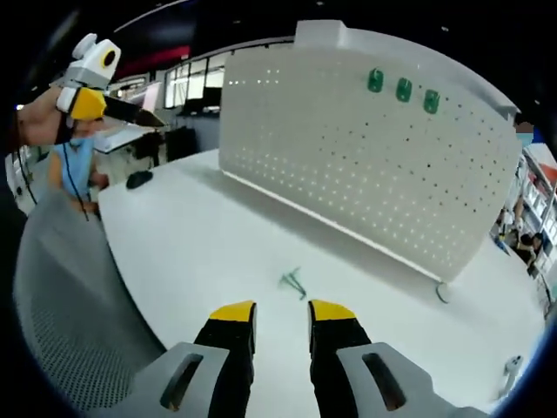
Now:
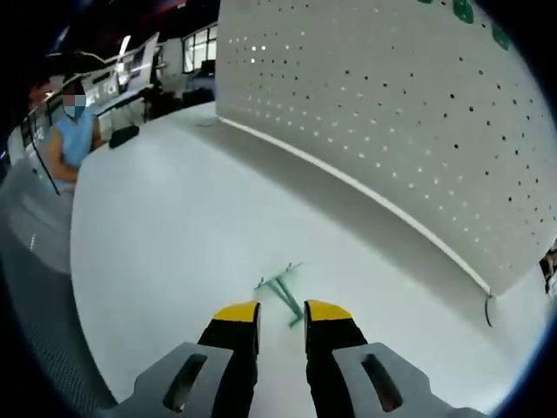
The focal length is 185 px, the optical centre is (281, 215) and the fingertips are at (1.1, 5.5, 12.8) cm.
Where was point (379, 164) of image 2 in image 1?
[353, 212]
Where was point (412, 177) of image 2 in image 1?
[375, 219]
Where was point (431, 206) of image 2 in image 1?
[388, 235]
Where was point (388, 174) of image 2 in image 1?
[359, 218]
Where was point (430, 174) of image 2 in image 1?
[386, 216]
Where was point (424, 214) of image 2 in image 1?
[384, 240]
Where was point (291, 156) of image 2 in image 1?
[284, 205]
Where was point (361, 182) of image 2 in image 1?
[339, 224]
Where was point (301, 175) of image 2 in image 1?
[295, 220]
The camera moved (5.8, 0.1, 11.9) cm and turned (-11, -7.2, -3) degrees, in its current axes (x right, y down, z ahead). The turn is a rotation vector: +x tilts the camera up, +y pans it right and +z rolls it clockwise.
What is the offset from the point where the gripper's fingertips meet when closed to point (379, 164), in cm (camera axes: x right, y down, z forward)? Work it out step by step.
Match in image 1: (353, 212)
Lens distortion: too large to triangulate
Depth by eye ≈ 20.8 cm
Right of the camera ≈ 12.6 cm
Down from the camera ≈ -6.6 cm
From the fingertips = (right, down, depth) - fingertips = (12.6, -6.6, 20.8) - (1.1, 5.5, 12.8) = (11.5, -12.1, 8.0) cm
Between the fingers? no
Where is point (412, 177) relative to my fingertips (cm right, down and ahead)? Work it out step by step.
Match in image 1: (375, 219)
Lens distortion: too large to triangulate
Depth by eye ≈ 18.3 cm
Right of the camera ≈ 16.0 cm
Down from the camera ≈ -4.7 cm
From the fingertips = (right, down, depth) - fingertips = (16.0, -4.7, 18.3) - (1.1, 5.5, 12.8) = (14.9, -10.2, 5.5) cm
Between the fingers? no
